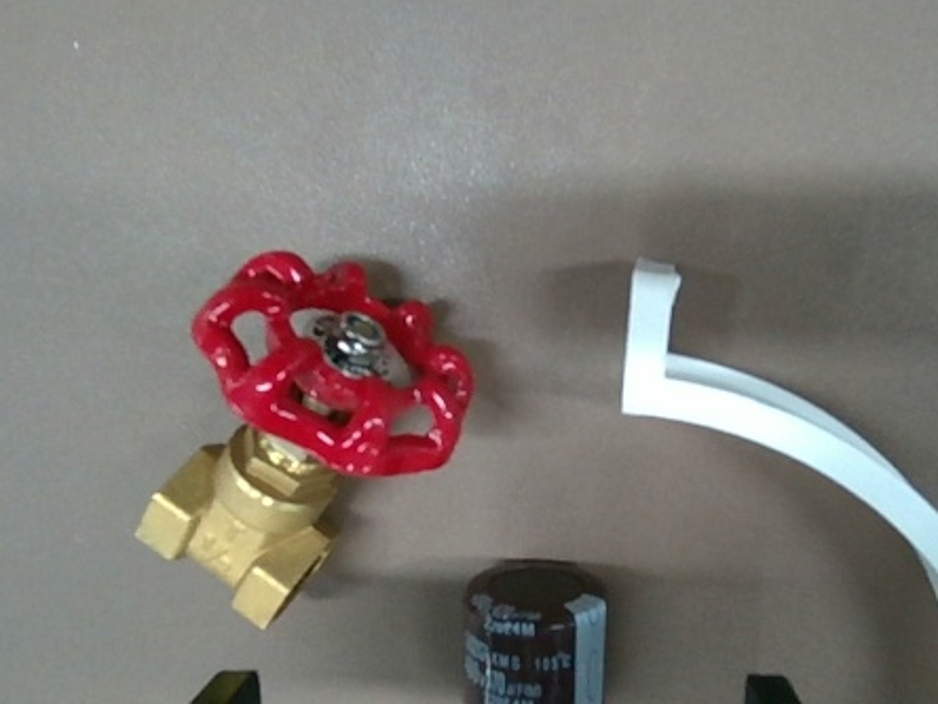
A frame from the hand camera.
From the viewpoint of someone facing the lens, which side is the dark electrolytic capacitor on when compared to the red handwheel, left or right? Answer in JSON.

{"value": "left"}

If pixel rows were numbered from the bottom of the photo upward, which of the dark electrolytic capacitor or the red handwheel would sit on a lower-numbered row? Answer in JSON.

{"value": "the dark electrolytic capacitor"}

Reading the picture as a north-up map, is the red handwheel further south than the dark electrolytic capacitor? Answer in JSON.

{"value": "no"}

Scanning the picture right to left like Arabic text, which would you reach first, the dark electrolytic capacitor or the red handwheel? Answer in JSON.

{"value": "the dark electrolytic capacitor"}

